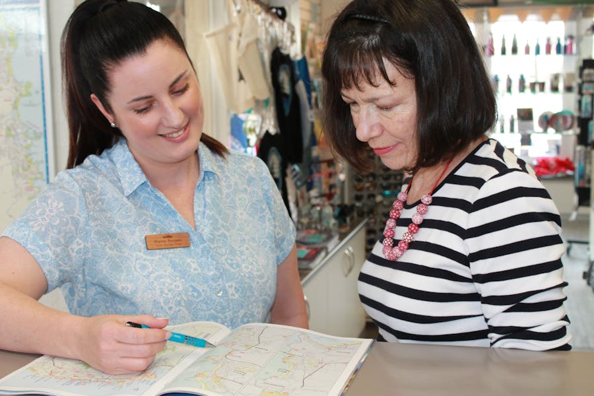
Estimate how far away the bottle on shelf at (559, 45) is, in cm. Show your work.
Edge pixels: (558, 37), (558, 54)
Actual size ≈ 23.0 cm
Apparent size = 54 − 37 = 17 px
Focal length ≈ 600 px
Distance from the camera = focal length × actual size / apparent size = 600 × 23.0 / 17 = 811.8 cm
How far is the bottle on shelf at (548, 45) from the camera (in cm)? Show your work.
Edge pixels: (548, 36), (547, 54)
Actual size ≈ 24.5 cm
Apparent size = √((548 − 547)² + (54 − 36)²) = 18 px
Distance from the camera = focal length × actual size / apparent size = 600 × 24.5 / 18 = 816.7 cm
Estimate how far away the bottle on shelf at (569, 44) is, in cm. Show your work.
Edge pixels: (569, 34), (568, 54)
Actual size ≈ 26.9 cm
Apparent size = √((569 − 568)² + (54 − 34)²) = 20 px
Distance from the camera = focal length × actual size / apparent size = 600 × 26.9 / 20 = 807.0 cm
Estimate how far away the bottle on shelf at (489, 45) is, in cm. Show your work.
Edge pixels: (490, 32), (490, 56)
Actual size ≈ 31.4 cm
Apparent size = 56 − 32 = 24 px
Distance from the camera = focal length × actual size / apparent size = 600 × 31.4 / 24 = 785.0 cm
